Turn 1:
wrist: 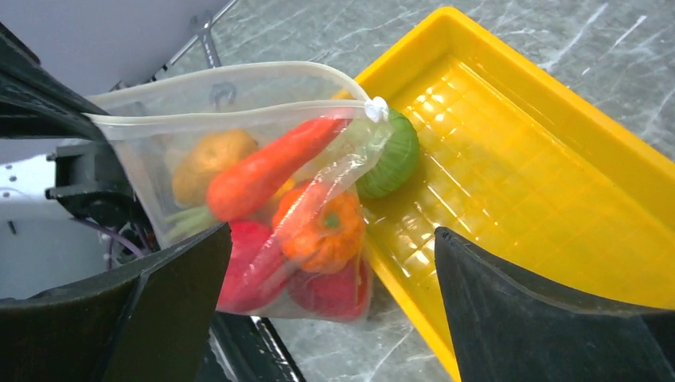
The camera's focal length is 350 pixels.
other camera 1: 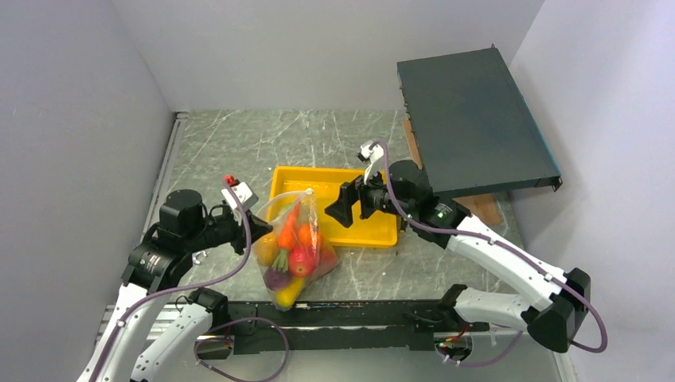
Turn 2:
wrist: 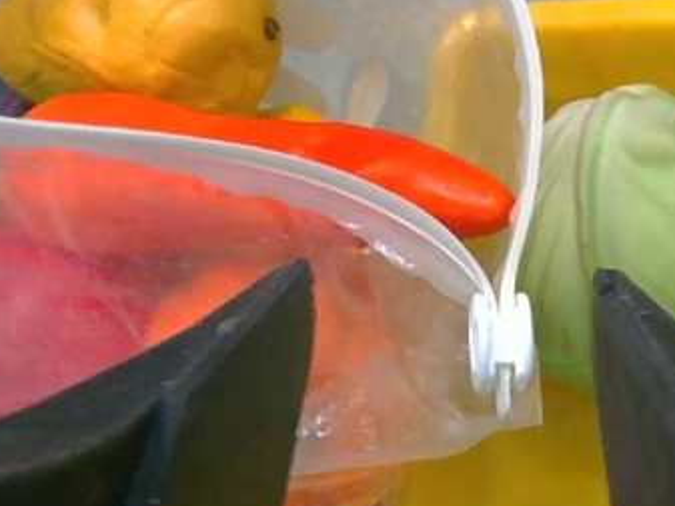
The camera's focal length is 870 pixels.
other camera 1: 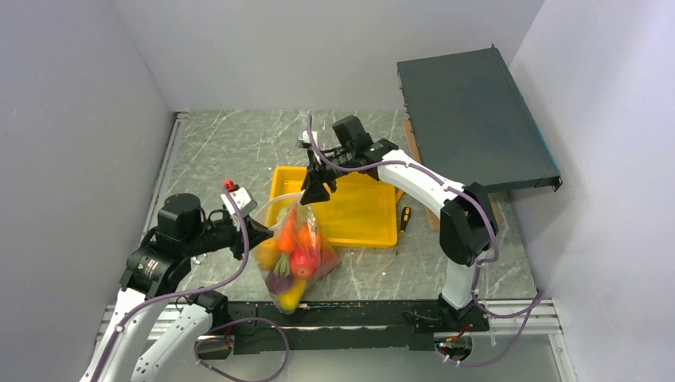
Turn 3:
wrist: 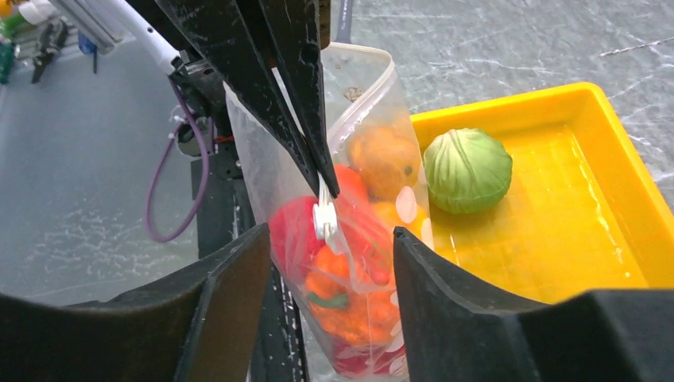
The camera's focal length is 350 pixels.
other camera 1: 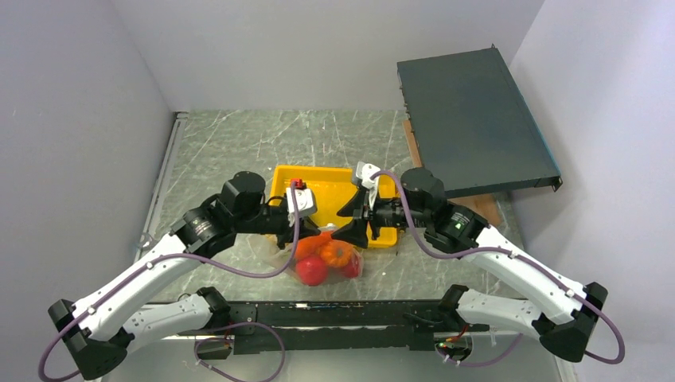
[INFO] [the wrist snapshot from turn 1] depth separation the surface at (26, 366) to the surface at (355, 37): 44 centimeters
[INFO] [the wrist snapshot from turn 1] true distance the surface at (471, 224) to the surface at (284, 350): 25 centimeters
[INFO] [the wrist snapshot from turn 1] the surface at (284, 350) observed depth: 40 centimeters
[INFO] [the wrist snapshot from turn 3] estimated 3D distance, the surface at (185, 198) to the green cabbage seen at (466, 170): 38 centimeters
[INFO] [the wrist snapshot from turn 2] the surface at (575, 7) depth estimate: 27 centimeters
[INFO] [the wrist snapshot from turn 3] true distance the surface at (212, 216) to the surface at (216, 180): 6 centimeters
